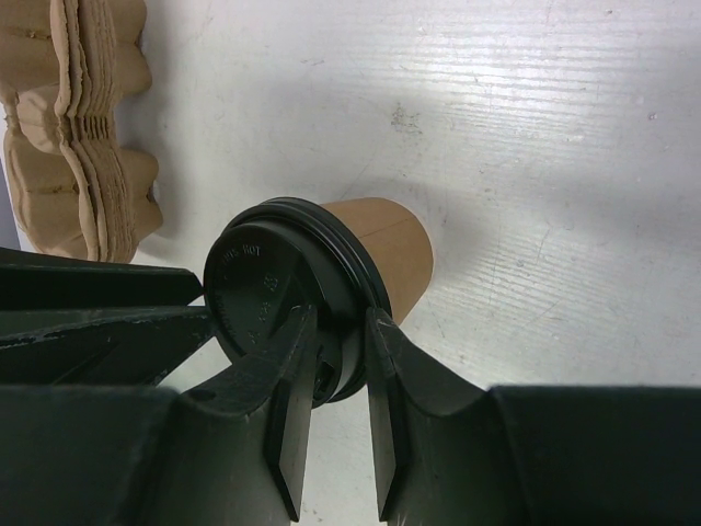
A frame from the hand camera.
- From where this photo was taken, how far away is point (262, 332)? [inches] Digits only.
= 6.9
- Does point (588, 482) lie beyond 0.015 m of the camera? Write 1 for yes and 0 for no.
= 1
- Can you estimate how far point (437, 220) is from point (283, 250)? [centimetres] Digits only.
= 10.5
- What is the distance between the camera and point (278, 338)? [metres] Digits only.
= 0.109
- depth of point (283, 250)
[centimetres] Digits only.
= 15.4
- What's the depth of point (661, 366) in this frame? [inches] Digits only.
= 7.6
